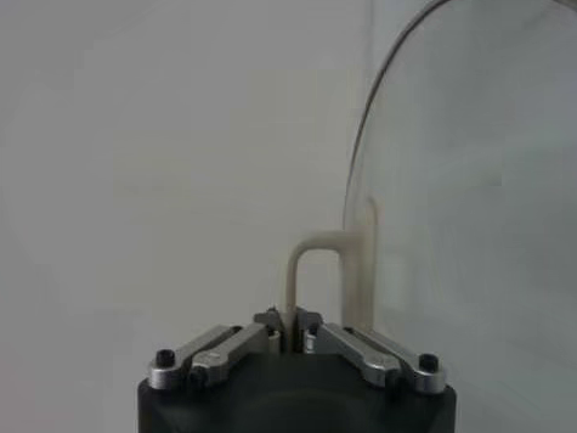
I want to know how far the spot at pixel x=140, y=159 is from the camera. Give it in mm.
509
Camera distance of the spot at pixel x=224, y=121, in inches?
20.4
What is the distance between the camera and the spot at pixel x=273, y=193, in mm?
524
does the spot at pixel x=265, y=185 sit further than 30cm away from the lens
yes
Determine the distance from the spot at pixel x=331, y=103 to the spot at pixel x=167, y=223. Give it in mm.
264
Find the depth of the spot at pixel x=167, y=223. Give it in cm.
51.5
